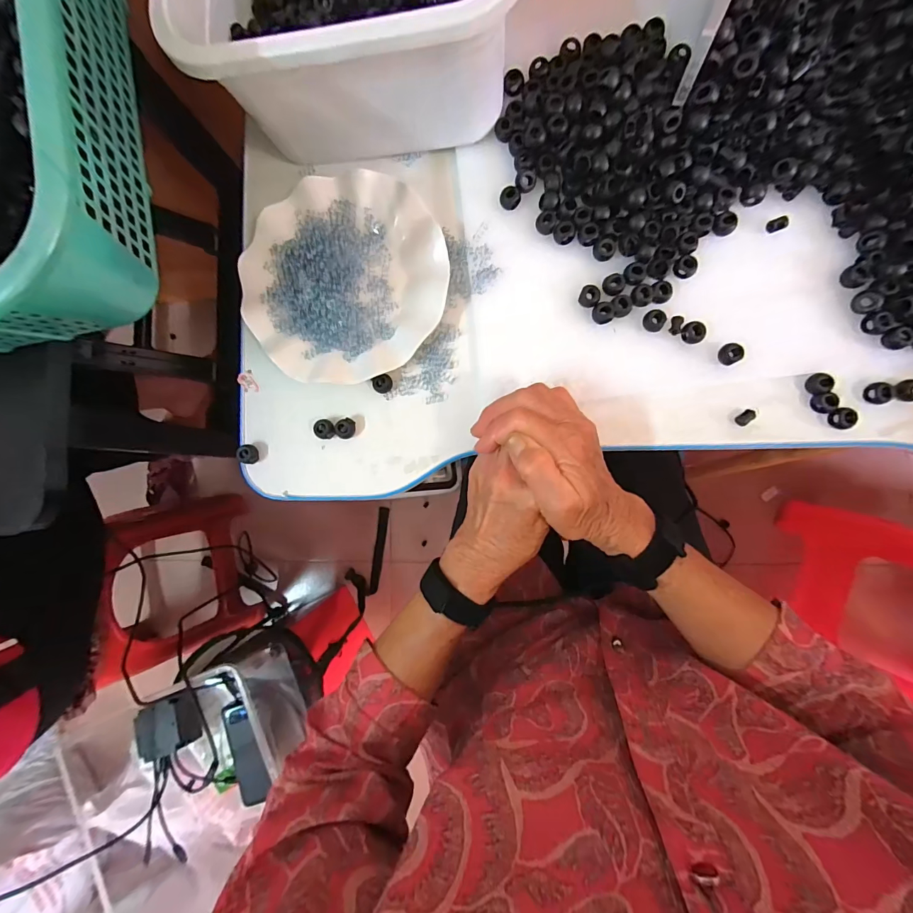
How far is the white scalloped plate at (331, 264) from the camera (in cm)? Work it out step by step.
Opposite edges: (355, 168), (355, 385)
Real size ≈ 19.5 cm
Size in the image = 385 − 168 = 217 px
Focal length ≈ 400 px
Distance = focal length × real size / size in the image = 400 × 19.5 / 217 = 35.9 cm
